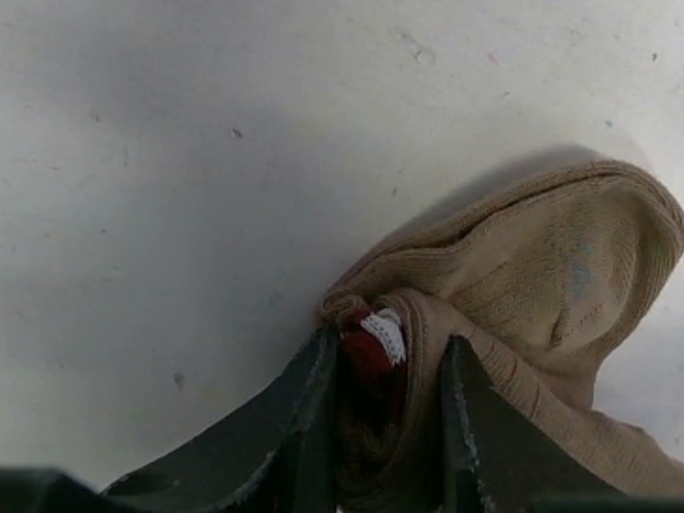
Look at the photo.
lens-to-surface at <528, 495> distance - 7.0 cm.
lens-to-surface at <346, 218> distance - 14.3 cm.
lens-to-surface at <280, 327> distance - 15.0 cm.
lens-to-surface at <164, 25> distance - 11.3 cm.
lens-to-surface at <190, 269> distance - 13.6 cm.
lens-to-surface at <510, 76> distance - 14.2 cm.
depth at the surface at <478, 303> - 15.5 cm.
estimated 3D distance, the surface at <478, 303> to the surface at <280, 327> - 4.2 cm.
